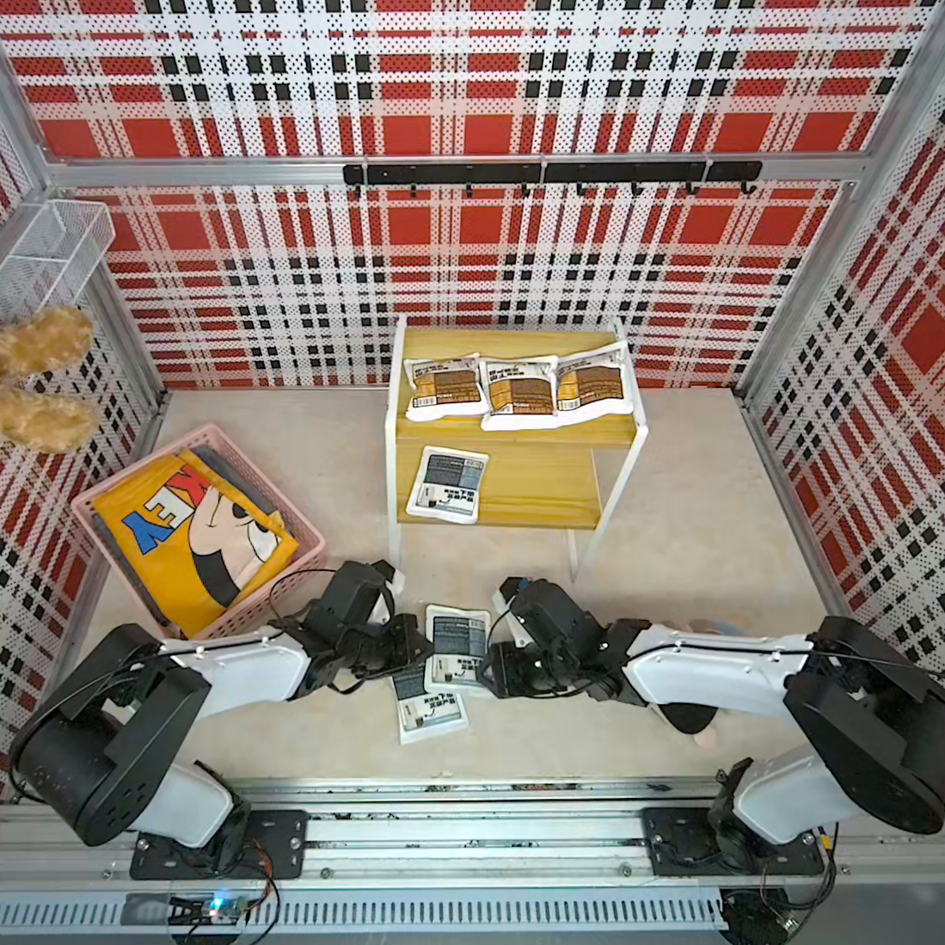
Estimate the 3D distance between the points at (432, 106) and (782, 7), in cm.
44.8
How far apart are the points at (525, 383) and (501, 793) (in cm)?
52.7
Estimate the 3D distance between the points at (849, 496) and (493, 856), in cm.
76.2
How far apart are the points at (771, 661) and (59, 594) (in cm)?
96.6
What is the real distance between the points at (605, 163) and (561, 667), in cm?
70.1
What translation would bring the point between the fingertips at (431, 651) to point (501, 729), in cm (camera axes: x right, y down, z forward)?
9.4, 9.0, -4.4
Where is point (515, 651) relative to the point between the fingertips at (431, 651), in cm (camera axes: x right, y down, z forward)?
10.6, -2.9, -9.0
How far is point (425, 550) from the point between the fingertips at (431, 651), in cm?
17.5
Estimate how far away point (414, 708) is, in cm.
84.4
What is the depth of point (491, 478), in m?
0.920
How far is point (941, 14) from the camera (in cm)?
78.0
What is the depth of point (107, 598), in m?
0.967
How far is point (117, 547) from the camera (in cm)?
92.2
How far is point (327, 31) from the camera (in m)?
0.792
